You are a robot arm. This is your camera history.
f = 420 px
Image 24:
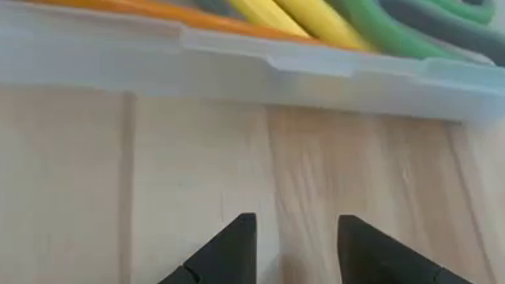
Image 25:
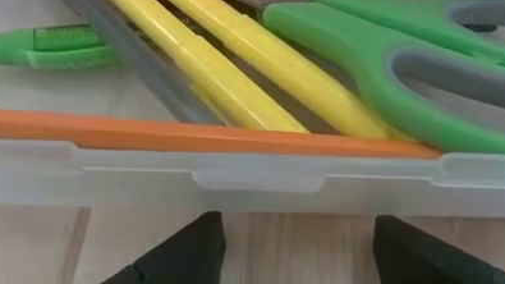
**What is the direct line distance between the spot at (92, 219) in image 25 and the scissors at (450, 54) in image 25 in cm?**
10

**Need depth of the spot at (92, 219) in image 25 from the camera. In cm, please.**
11

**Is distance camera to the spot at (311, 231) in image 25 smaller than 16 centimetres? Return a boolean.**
True

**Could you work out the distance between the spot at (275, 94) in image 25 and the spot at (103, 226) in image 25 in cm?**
6

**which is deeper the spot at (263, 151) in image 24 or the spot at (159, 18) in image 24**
spot at (263, 151) in image 24

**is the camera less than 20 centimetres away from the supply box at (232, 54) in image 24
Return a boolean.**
True

